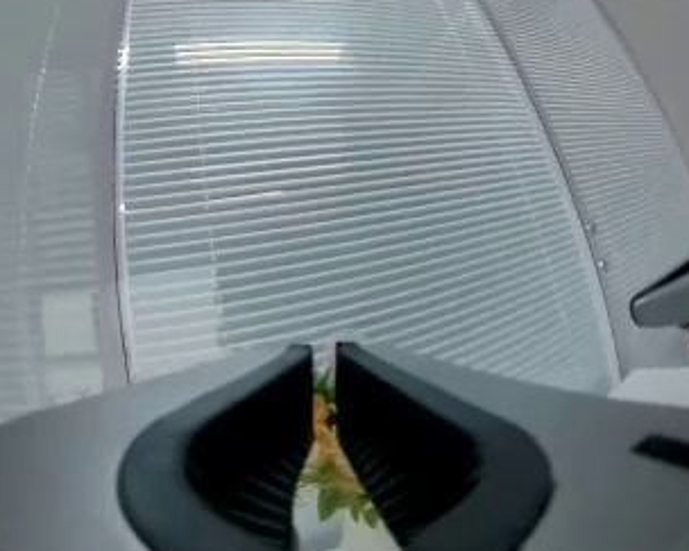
Measured in 3D, the distance from the surface at x=613, y=89 to the surface at x=520, y=338 is 1.065 m.
The surface at x=490, y=53 has a depth from the camera of 0.782 m.
The depth of the surface at x=558, y=32 is 0.919 m.
The surface at x=613, y=89 sits deeper in the scene than the surface at x=579, y=139, by 0.136 m.
The distance between the camera and the surface at x=583, y=3 comes out to 1.060 m.
The surface at x=438, y=323 has a depth from the camera of 0.627 m.
